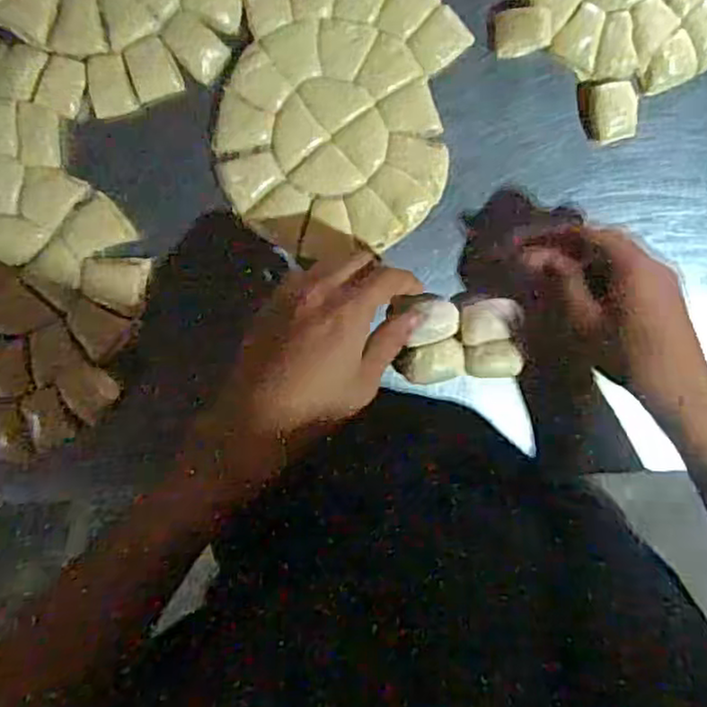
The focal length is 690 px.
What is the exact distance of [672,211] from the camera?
52.1cm

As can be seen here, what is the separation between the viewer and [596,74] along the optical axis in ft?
1.567

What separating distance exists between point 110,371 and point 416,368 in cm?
22.4

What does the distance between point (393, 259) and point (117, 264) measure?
7.97 inches

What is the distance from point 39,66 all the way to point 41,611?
37.3 centimetres

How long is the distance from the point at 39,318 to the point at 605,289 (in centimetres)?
39.4

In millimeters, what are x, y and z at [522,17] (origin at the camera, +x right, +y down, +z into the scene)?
(124, -245, 468)

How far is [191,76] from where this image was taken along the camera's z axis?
0.475m

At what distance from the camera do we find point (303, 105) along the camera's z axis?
1.559ft

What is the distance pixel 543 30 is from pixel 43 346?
1.420 feet

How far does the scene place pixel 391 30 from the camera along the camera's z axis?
46.5 cm

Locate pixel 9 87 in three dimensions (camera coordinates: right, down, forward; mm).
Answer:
(-250, -193, 466)

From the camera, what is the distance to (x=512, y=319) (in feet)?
1.644

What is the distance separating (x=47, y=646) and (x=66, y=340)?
0.196m

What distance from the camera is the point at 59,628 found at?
0.485 m

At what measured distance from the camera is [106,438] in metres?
0.517

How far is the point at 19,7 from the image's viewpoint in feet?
1.492

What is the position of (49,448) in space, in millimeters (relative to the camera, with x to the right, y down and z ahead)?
(-219, 64, 511)
